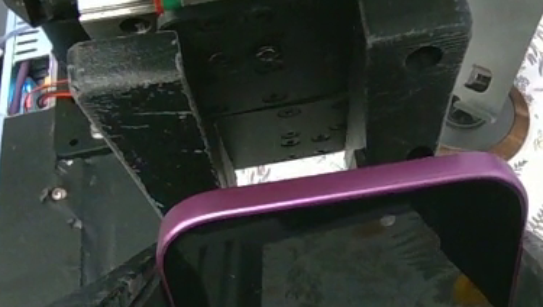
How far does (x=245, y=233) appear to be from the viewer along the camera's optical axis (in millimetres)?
113

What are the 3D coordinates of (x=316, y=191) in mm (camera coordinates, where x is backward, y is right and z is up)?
(-112, 8, -7)

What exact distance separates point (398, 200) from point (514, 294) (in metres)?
0.04

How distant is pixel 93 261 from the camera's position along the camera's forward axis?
42.0cm

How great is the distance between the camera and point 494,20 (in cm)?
36.3

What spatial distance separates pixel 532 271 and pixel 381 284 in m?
0.03

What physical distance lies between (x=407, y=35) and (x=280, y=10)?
0.03 m

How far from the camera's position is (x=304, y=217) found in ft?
0.37

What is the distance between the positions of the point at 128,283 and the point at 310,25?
6.2 cm

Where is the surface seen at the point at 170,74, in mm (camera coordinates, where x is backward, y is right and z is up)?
(-119, -18, 14)

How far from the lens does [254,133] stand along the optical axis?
0.17 m

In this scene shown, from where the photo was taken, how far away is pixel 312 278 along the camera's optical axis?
0.387 ft

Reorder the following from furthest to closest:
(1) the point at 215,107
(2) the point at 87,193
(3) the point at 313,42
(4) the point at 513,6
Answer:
(2) the point at 87,193, (4) the point at 513,6, (1) the point at 215,107, (3) the point at 313,42

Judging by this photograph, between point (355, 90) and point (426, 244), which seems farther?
point (355, 90)

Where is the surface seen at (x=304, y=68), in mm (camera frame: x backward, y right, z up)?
(-147, 8, 20)

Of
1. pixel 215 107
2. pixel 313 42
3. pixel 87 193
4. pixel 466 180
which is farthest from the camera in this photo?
pixel 87 193

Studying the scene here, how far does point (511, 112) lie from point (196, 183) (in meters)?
0.34

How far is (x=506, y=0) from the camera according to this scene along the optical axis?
35.9 cm

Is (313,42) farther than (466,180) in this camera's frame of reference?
Yes

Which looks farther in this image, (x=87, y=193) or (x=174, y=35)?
(x=87, y=193)

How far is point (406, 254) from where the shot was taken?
0.383 feet

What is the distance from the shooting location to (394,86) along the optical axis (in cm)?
12.9

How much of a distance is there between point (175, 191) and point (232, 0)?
0.156ft
